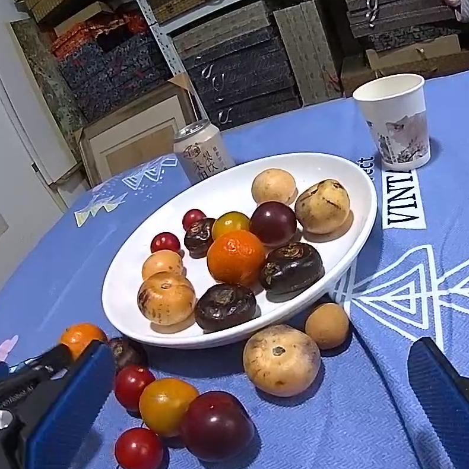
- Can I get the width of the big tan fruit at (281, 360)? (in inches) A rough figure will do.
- Roughly 2 in.
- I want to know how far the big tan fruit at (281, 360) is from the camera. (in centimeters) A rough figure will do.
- Maybe 19 cm.
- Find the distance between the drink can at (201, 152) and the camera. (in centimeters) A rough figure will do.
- The drink can at (201, 152) sits about 43 cm away.
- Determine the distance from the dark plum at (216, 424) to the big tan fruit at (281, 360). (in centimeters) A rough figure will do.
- 5 cm
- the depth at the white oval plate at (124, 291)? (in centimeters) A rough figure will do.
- Looks like 32 cm.
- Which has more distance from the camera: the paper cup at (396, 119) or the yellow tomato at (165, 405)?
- The paper cup is more distant.
